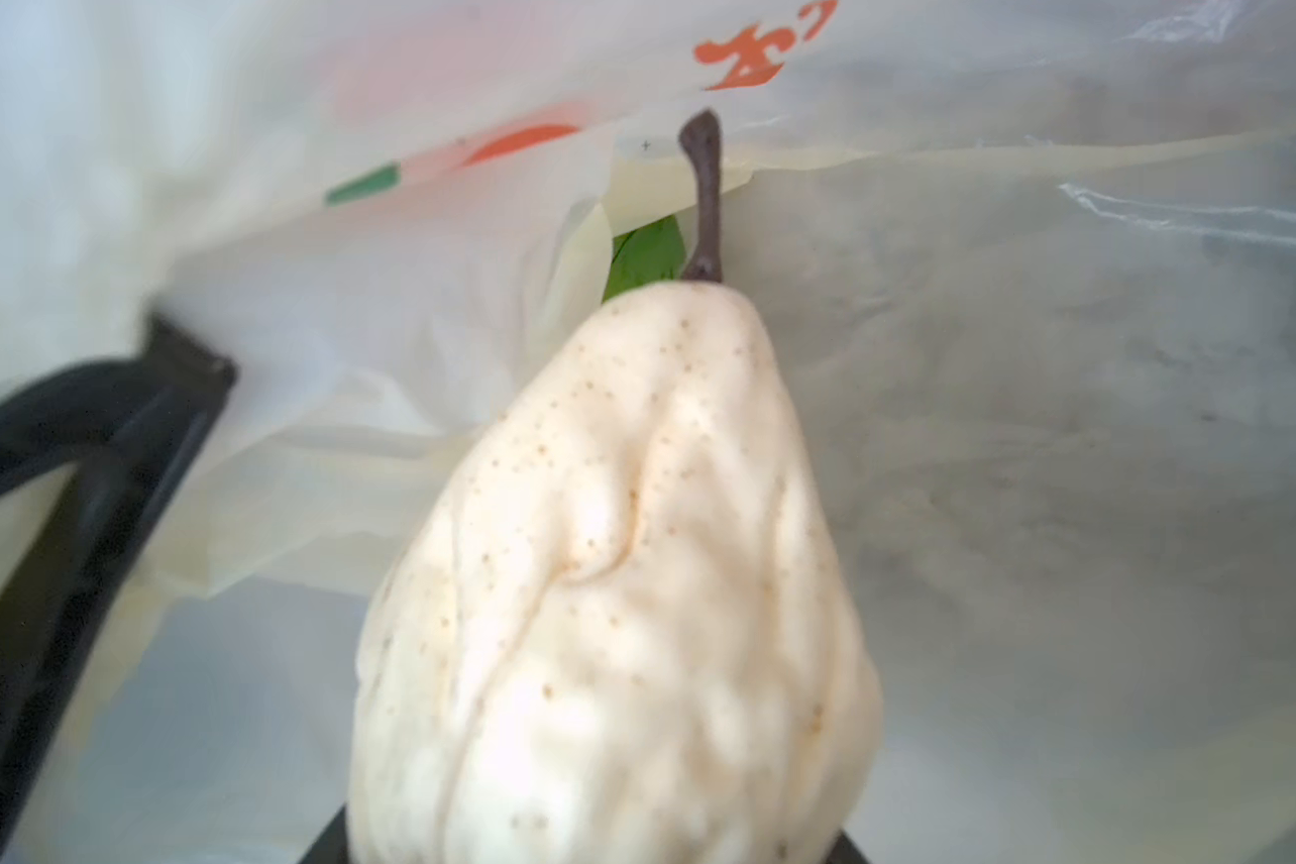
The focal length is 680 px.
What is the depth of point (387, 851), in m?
0.069
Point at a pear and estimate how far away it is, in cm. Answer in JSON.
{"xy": [618, 724], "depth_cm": 6.2}
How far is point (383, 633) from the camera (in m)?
0.079
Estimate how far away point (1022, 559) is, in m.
0.195
